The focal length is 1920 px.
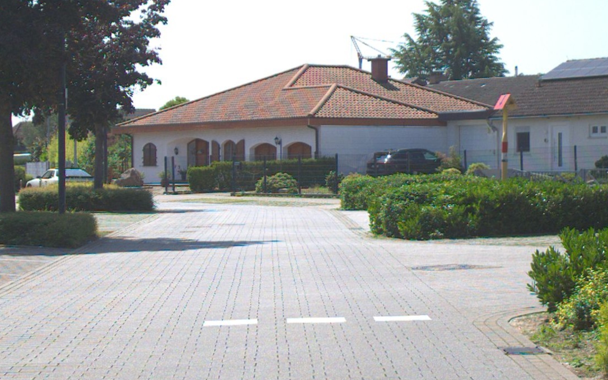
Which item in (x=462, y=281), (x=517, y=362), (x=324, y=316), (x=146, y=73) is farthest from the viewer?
(x=146, y=73)

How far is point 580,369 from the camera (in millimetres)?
13295

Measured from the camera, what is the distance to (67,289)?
72.6 feet

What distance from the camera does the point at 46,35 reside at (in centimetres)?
3352

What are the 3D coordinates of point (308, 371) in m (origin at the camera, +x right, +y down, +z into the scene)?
(0.03, 1.25, 13.28)

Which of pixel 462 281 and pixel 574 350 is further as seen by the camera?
pixel 462 281

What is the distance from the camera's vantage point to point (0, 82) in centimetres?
3517

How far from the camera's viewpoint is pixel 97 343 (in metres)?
15.5

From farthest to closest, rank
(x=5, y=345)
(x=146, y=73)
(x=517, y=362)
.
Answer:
1. (x=146, y=73)
2. (x=5, y=345)
3. (x=517, y=362)

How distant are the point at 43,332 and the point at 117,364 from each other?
2628mm

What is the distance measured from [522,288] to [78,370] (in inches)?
294

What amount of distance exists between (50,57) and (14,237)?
3.34 metres

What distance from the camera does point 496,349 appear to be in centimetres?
1464

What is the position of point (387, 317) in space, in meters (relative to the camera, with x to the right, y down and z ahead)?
(0.75, 1.14, 17.29)

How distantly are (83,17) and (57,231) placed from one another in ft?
13.5

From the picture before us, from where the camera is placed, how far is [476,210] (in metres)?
33.9

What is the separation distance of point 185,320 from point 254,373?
4072 mm

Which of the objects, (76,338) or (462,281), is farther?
(462,281)

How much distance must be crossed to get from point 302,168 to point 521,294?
57716mm

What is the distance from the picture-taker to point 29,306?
1939 centimetres

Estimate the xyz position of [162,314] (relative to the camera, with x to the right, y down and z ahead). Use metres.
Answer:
(-1.34, 1.17, 18.09)

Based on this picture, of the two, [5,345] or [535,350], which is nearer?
[535,350]

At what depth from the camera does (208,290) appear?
68.7 ft
